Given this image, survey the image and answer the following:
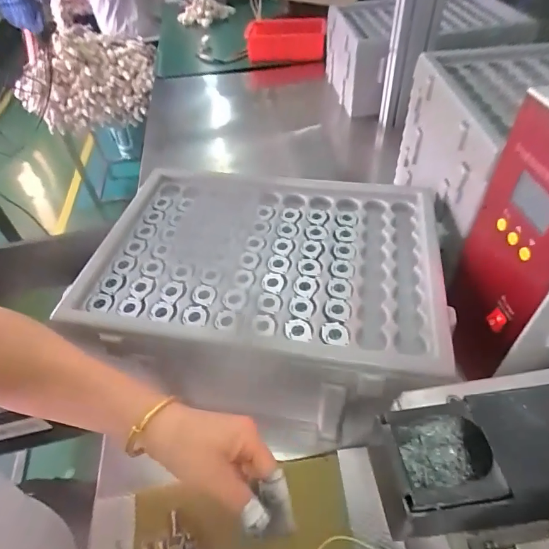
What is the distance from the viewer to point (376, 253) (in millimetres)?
469

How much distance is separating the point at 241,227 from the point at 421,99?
0.331 m

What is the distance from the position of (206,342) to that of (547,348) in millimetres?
293

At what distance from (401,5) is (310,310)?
81.6 centimetres

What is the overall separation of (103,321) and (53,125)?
1585 mm

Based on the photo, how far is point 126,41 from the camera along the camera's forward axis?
1512mm

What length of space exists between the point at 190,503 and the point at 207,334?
0.488 feet

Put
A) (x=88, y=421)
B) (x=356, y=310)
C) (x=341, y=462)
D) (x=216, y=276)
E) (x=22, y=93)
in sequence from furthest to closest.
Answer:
1. (x=22, y=93)
2. (x=216, y=276)
3. (x=356, y=310)
4. (x=341, y=462)
5. (x=88, y=421)

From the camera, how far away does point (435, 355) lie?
1.168ft

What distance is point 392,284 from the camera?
0.435 metres

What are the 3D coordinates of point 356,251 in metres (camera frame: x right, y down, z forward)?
(0.098, -0.028, 0.475)

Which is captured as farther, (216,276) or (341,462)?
(216,276)

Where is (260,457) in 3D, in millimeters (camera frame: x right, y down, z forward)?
(-11, 136, 295)

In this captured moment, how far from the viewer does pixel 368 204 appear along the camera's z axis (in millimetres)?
542

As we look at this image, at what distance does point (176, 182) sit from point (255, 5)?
1299mm

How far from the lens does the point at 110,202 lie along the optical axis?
2.338 m

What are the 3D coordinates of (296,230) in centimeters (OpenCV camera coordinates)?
(2.8, -5.6, 50.2)

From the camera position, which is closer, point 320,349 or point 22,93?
point 320,349

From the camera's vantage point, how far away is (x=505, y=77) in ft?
1.897

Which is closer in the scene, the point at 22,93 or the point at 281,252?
the point at 281,252

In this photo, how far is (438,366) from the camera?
34.5cm

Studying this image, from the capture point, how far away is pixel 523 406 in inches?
8.77

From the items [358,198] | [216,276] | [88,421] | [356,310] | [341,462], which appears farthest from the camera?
[358,198]
